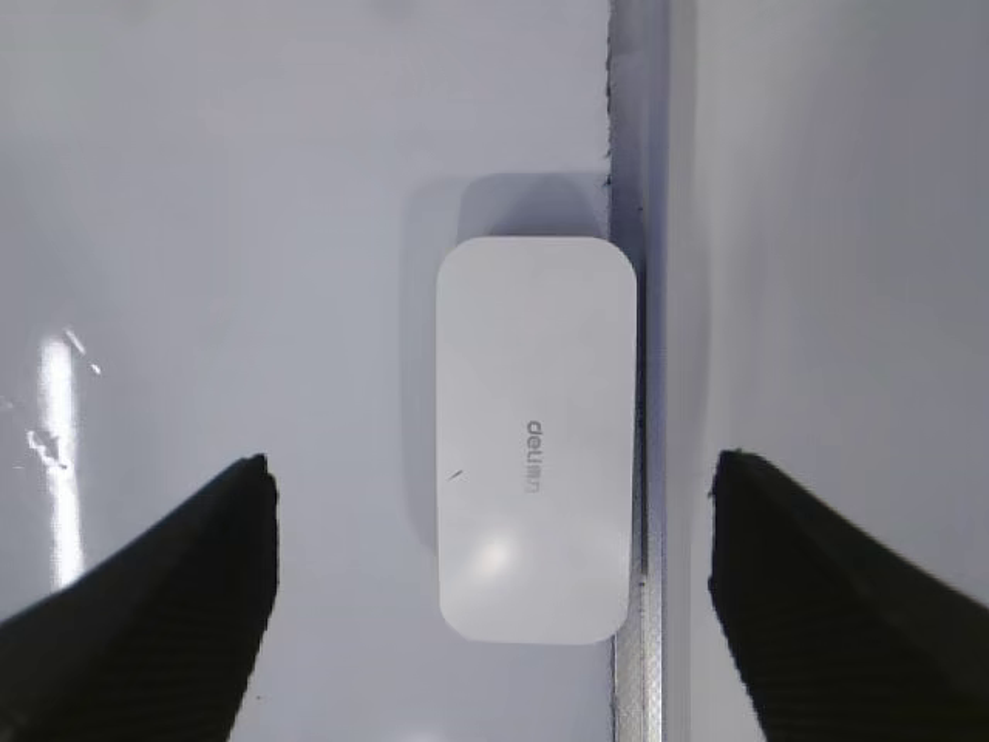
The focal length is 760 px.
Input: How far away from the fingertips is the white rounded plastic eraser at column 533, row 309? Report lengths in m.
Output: ~0.129 meters
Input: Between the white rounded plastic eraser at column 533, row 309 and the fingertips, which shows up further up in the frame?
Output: the white rounded plastic eraser at column 533, row 309
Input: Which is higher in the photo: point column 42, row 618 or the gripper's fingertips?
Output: the gripper's fingertips
